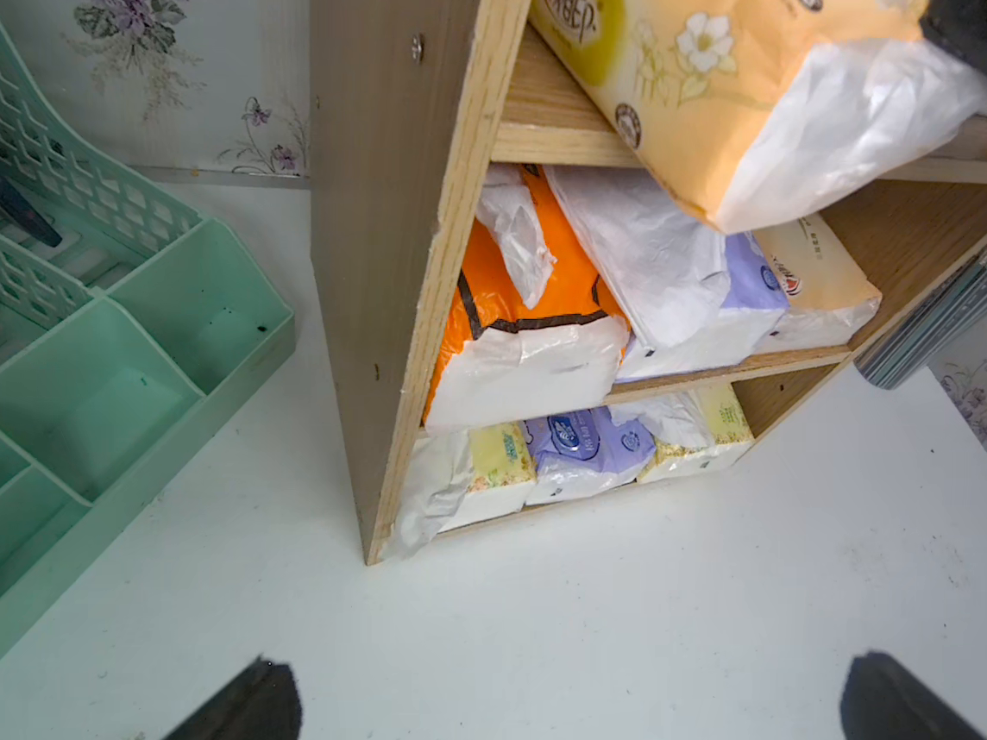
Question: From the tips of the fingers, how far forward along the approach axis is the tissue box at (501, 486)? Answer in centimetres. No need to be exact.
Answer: 24

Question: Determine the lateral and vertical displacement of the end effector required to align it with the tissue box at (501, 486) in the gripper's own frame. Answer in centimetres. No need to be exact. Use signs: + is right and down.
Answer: (-5, 15)

